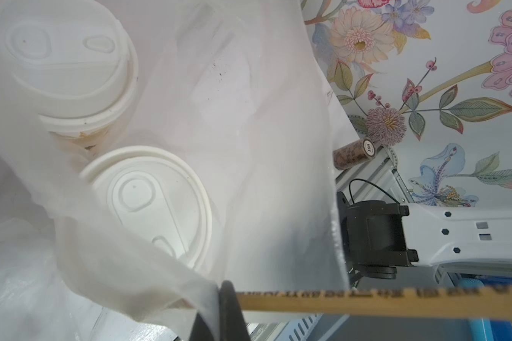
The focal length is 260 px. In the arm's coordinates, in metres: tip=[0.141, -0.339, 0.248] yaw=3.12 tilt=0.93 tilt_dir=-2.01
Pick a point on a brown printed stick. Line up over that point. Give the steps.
Brown printed stick: at (412, 297)
Going straight down, the gripper lands at: (121, 269)
Offset right in the picture ≈ 0.029 m
Offset up in the picture ≈ 0.004 m
Picture right, in the arm's axes = (cos(yaw), sin(yaw)) = (cos(3.12), sin(3.12)) = (-1.000, 0.022)
Picture up, in the arm's axes = (-sin(yaw), cos(yaw)) = (-0.022, -1.000)
Move = offset right * picture right + offset up * picture up = 0.029 * (-1.000, 0.022) + 0.004 * (-0.022, -1.000) = (-0.029, -0.003) m
New position = tip + move = (0.141, -0.339) + (-0.029, -0.003) = (0.112, -0.342) m
Distance to move = sqrt((-0.029)^2 + (-0.003)^2) = 0.029 m
Lined up before the move (within 0.02 m)? 0.029 >= 0.02, so no
